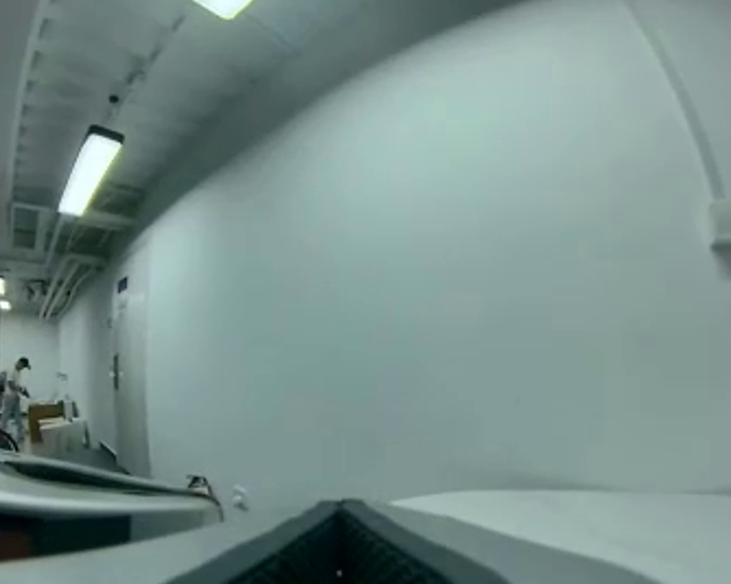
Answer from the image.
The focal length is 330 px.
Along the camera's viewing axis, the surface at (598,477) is 613 mm out.
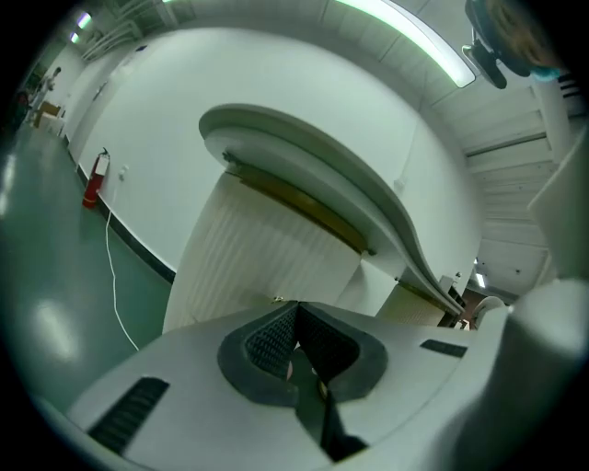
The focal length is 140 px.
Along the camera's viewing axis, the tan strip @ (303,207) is 175 mm out.
